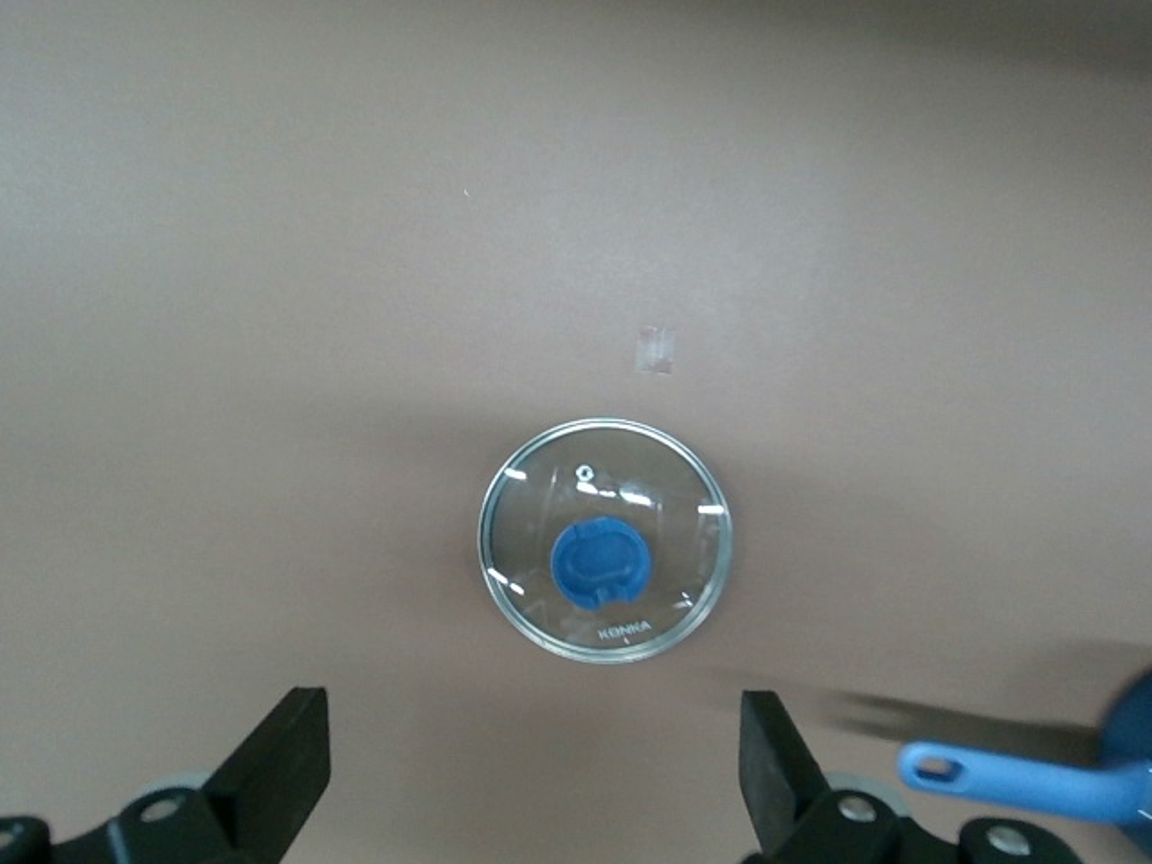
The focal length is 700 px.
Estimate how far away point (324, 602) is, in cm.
49.5
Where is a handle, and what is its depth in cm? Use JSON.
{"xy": [1109, 792], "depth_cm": 39.6}
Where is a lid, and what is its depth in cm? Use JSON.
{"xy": [605, 522], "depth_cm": 43.0}
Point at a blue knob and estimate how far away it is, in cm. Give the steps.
Location: (602, 558)
Edge pixels: (554, 574), (648, 550)
Size in the image = √((648 − 554)² + (574 − 550)²) = 97 px
Physical size ≈ 6.1 cm
Depth = focal length × physical size ÷ size in the image = 700 × 6.1 ÷ 97 = 44.0 cm
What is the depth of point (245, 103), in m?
0.449
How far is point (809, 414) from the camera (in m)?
0.459
